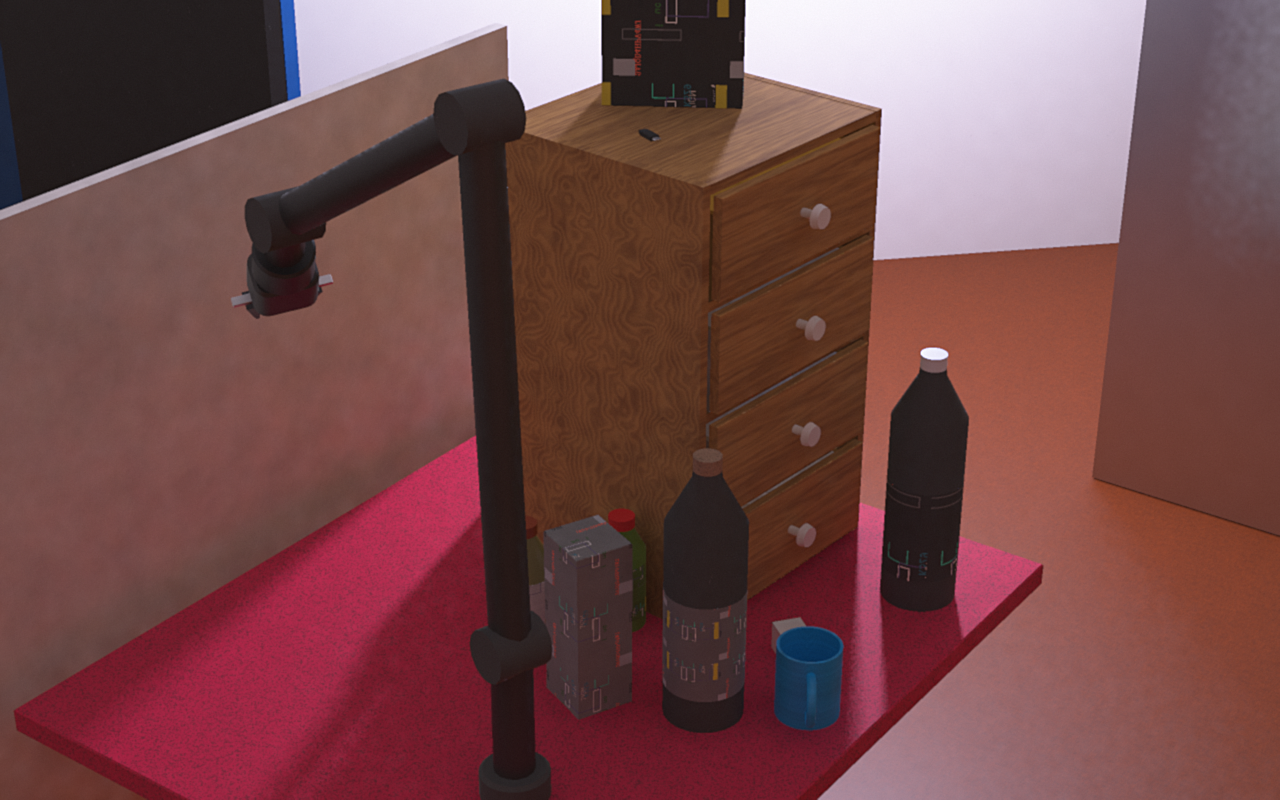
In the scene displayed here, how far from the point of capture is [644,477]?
237.9cm

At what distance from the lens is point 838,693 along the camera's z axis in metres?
2.255

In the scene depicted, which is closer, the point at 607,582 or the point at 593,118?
the point at 607,582

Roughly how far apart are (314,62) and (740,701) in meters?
2.874

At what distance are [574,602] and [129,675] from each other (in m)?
0.522

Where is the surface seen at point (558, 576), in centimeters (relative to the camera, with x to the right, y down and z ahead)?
(-8.5, 18.5, 222.5)

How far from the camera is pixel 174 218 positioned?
7.740 ft

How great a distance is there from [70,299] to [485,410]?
0.580 meters

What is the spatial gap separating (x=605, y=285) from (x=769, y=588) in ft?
1.443

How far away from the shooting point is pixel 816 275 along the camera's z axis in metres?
2.361

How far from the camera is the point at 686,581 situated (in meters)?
2.169

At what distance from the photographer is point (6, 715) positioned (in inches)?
92.70

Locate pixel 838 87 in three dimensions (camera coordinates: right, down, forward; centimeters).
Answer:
(47.1, -74.2, 504.0)

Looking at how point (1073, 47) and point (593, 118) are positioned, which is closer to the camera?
point (593, 118)

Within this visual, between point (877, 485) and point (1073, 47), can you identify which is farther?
point (1073, 47)

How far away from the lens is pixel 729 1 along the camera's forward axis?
2327 millimetres

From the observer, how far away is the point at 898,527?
242.3cm

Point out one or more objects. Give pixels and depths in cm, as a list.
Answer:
- bottle (924,490): 238.6 cm
